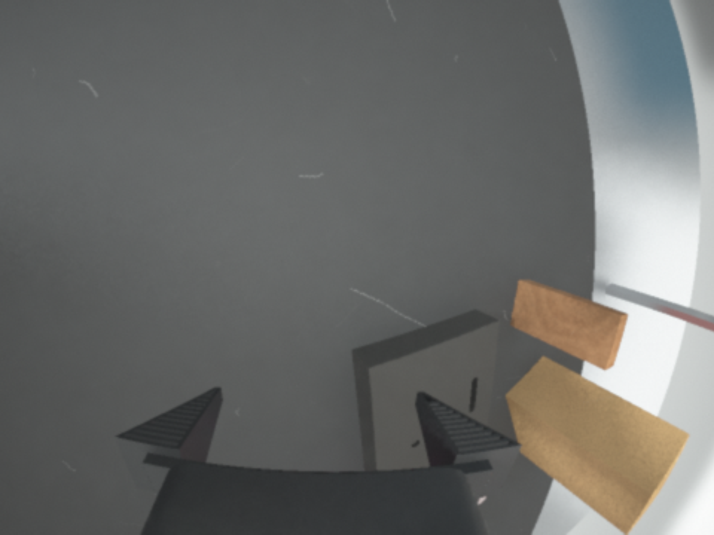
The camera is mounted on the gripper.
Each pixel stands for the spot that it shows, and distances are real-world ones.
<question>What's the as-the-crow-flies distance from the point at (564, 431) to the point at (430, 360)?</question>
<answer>0.15 metres</answer>
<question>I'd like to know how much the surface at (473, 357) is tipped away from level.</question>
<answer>0 deg</answer>
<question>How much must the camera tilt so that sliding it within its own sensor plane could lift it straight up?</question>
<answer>63 deg</answer>
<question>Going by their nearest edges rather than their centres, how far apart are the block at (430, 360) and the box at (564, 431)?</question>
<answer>0.05 metres</answer>
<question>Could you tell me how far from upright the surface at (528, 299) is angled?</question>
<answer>0 deg</answer>
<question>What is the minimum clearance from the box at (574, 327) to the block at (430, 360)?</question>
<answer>0.04 metres</answer>
